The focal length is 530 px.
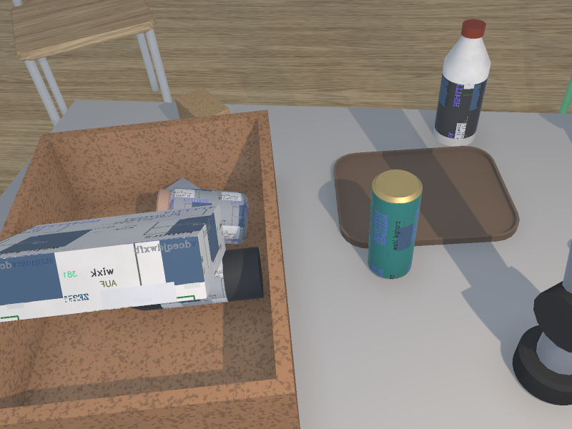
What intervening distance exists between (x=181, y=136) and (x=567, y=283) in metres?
0.484

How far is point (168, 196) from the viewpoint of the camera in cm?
64.8

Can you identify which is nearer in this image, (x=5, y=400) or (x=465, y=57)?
(x=5, y=400)

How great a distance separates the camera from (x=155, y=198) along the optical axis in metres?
0.774

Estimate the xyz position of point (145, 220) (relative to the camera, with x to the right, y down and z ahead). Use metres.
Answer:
(-0.145, 0.006, 0.552)

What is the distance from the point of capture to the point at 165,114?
3.056 feet

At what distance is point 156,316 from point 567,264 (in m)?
0.433

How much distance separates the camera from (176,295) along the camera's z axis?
17.78 inches

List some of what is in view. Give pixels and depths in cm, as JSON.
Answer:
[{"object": "tray", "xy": [448, 197], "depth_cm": 73.1}, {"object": "box", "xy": [111, 262], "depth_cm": 44.6}, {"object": "can", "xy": [393, 222], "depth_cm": 57.1}, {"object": "bottle", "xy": [462, 87], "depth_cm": 74.0}]

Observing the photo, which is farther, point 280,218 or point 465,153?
point 465,153

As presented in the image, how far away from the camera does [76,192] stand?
0.762 m

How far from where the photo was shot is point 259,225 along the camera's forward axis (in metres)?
0.719

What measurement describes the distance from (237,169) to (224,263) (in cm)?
19.7

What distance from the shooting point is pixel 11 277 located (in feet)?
1.466

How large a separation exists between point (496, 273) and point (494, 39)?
2056mm

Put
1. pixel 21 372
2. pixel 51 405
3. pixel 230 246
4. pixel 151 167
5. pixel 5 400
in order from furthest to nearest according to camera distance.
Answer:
pixel 151 167, pixel 230 246, pixel 21 372, pixel 5 400, pixel 51 405

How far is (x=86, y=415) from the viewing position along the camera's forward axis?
42.1cm

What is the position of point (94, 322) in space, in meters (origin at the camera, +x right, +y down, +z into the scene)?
(-0.225, 0.127, 0.626)
